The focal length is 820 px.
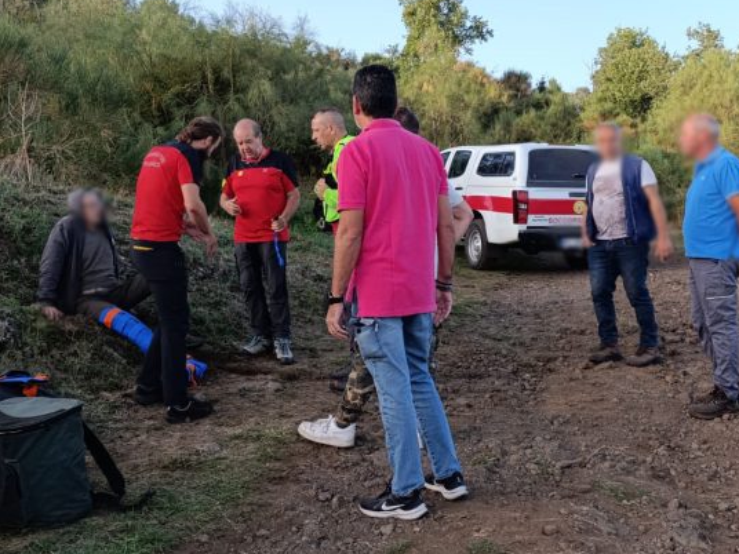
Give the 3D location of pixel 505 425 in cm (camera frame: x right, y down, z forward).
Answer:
(84, 91, 502)

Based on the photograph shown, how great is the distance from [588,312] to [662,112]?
5.13 metres

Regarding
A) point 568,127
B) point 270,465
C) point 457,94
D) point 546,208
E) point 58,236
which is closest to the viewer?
point 270,465

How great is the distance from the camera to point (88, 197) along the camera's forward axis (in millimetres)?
4786

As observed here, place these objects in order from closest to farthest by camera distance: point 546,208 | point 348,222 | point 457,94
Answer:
point 348,222, point 546,208, point 457,94

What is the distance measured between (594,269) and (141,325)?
340 centimetres

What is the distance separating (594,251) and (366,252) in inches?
127

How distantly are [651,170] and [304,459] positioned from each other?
258cm

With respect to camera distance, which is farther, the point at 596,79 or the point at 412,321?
the point at 596,79

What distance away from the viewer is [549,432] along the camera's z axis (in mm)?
4838

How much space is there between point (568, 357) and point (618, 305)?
2.38m

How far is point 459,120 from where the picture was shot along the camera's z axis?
20.2 meters

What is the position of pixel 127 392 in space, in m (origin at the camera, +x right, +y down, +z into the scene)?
(-1.61, 0.77, 5.59)

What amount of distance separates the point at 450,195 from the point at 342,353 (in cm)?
309

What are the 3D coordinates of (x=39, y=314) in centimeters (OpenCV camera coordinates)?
(-232, 26, 594)

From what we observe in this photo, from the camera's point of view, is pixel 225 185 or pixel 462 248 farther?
pixel 462 248

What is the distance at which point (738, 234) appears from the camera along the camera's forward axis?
454 centimetres

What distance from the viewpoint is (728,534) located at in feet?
11.5

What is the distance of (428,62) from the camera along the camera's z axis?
2334 centimetres

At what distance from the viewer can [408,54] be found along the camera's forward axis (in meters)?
31.7

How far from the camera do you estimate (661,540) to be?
11.1ft

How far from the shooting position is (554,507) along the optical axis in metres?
3.66

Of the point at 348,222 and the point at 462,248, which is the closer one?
the point at 348,222
